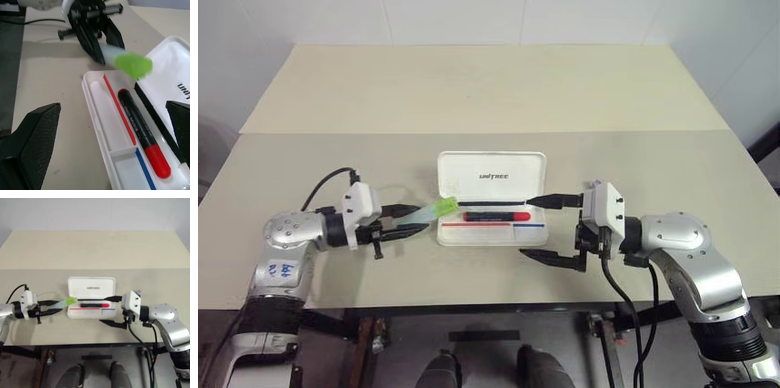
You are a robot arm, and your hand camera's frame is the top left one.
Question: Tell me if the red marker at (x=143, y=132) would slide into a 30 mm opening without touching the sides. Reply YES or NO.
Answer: YES

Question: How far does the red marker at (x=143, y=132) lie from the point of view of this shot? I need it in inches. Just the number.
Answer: 7.8

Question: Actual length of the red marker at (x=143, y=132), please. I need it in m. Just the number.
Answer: 0.131

